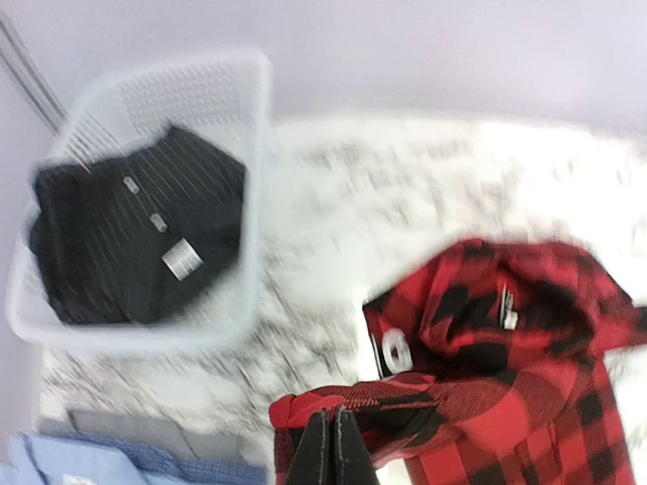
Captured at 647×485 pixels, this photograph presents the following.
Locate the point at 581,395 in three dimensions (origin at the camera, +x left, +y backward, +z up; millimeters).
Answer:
(-287, -290, -166)

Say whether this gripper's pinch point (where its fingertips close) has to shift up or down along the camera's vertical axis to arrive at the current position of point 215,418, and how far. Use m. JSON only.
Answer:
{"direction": "down", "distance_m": 0.115}

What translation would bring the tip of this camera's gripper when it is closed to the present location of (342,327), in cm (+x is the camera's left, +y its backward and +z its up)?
(-1.1, -24.5, -2.6)

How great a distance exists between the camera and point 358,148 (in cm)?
43.6

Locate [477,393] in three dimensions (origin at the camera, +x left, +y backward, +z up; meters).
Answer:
(-0.118, -0.239, -0.115)

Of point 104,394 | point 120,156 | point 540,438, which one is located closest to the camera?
point 540,438

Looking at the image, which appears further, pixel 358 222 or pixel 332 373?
pixel 358 222

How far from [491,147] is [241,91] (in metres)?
0.358

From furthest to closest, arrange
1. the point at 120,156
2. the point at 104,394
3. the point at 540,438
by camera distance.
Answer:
1. the point at 120,156
2. the point at 104,394
3. the point at 540,438

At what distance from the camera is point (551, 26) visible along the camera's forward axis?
326 mm

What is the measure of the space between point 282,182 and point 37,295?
313mm

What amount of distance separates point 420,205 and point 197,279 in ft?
0.876

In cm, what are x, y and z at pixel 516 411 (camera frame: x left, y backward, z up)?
(-16.3, -24.5, -14.2)

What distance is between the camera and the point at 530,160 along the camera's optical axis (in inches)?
17.28

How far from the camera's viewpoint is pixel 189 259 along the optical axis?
33.7cm

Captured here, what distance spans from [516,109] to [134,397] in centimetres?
66.6

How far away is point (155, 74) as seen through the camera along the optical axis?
36.2 centimetres

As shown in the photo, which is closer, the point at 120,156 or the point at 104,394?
the point at 104,394

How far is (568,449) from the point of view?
0.265 meters

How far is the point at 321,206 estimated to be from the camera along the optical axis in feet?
1.305

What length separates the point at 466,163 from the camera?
1.414 ft

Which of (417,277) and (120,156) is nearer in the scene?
(417,277)

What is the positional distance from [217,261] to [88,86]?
1.130ft

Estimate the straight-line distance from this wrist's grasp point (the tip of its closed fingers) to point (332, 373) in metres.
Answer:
0.236

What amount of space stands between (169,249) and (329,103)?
11.82 inches

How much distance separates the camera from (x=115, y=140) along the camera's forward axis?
16.05 inches

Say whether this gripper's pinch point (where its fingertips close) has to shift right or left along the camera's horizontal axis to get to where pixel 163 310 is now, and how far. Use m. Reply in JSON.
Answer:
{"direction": "left", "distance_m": 0.168}
